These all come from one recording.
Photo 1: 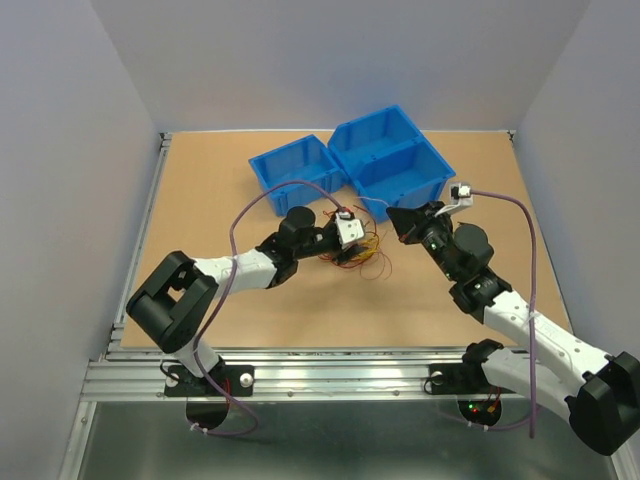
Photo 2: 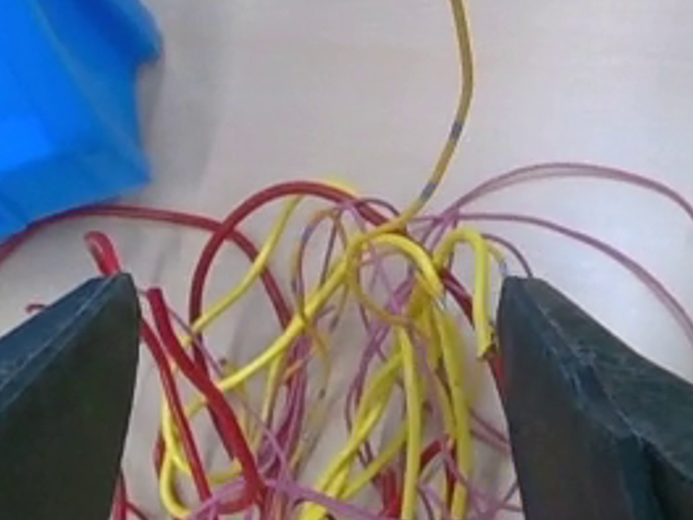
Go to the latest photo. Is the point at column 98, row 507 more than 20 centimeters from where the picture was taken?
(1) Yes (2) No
2
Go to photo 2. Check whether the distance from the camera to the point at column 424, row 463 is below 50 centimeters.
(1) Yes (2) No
1
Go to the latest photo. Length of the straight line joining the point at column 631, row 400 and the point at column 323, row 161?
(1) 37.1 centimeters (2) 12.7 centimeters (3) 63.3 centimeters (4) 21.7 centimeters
4
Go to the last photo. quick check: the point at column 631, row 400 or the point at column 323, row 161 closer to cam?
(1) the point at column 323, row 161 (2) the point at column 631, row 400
2
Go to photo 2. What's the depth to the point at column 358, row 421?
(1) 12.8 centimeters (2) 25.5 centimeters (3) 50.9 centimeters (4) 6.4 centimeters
2
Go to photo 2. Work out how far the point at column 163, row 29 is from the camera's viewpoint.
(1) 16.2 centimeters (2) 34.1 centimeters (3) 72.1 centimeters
2
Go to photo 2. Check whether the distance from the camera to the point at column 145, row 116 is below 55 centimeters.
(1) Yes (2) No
1
